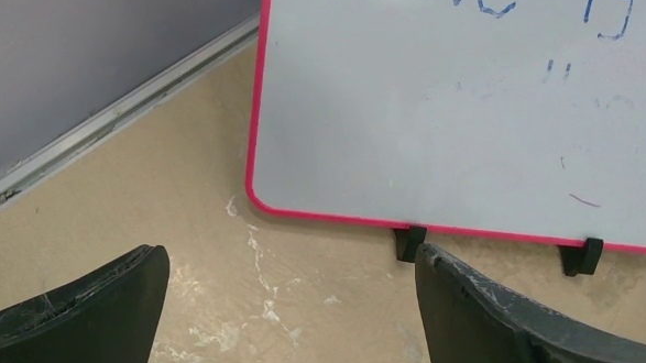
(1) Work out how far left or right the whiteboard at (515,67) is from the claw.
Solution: Should be 14.5 cm right.
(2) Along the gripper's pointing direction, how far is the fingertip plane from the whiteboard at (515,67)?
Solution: Something like 19.0 cm.
